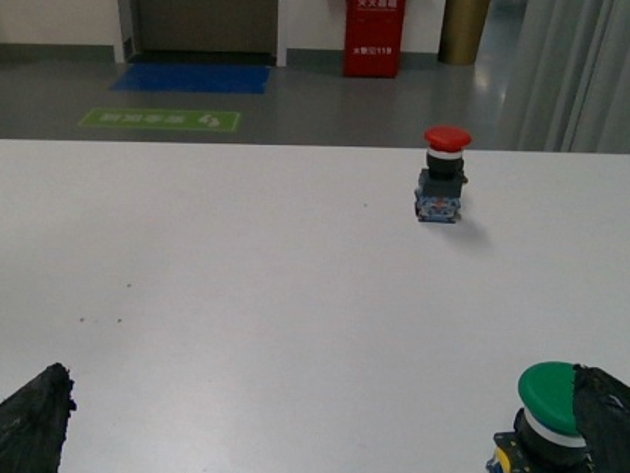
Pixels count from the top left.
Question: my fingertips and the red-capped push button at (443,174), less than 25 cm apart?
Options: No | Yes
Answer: No

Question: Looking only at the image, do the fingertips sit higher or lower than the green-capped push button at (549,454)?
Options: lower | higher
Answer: higher

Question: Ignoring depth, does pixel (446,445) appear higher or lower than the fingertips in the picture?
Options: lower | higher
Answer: lower

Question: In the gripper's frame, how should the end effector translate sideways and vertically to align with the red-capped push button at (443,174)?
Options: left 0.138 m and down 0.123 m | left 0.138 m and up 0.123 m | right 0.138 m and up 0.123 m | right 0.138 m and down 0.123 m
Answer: right 0.138 m and down 0.123 m

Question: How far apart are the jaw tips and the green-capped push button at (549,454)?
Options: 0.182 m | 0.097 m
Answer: 0.182 m

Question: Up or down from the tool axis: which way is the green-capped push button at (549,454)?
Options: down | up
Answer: down

